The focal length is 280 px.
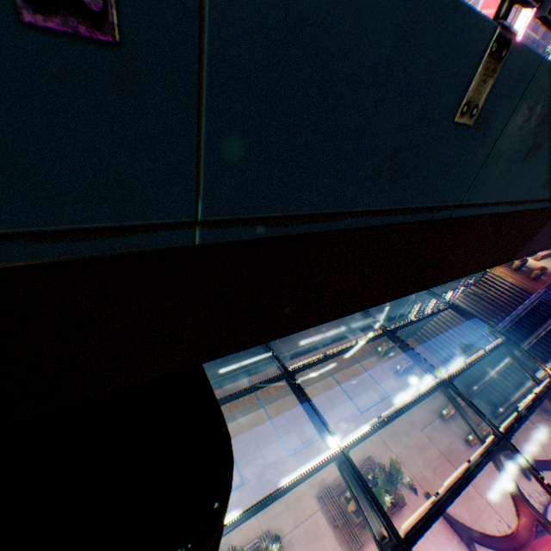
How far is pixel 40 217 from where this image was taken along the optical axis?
112 cm

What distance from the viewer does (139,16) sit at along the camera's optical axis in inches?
37.4

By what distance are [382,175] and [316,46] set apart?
1009 millimetres

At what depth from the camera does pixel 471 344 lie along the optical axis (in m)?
24.5

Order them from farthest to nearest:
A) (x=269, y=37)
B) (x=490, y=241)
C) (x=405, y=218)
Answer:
1. (x=490, y=241)
2. (x=405, y=218)
3. (x=269, y=37)

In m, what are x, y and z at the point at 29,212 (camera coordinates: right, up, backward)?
(-0.98, 0.25, -1.10)

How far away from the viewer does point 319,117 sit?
59.6 inches

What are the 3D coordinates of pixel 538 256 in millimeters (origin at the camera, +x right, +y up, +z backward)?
(30356, 2136, -31797)

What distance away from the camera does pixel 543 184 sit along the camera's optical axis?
384 centimetres

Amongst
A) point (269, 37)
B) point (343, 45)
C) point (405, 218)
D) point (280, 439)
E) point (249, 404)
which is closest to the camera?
point (269, 37)

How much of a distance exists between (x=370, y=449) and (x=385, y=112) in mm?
20167

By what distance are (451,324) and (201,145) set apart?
30538 millimetres

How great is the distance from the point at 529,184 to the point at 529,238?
2.20 meters

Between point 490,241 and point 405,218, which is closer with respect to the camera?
point 405,218

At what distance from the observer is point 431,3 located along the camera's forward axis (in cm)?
147

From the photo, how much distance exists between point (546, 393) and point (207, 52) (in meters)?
20.8

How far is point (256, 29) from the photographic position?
114 cm

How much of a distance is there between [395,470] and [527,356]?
10.6 metres

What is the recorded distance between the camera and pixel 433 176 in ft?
7.81

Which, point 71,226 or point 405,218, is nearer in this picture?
point 71,226

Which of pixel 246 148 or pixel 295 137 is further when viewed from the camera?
pixel 295 137

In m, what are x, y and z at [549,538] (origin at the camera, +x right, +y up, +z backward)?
(12.90, -12.37, -12.96)

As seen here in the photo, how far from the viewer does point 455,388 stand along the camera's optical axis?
13164 millimetres
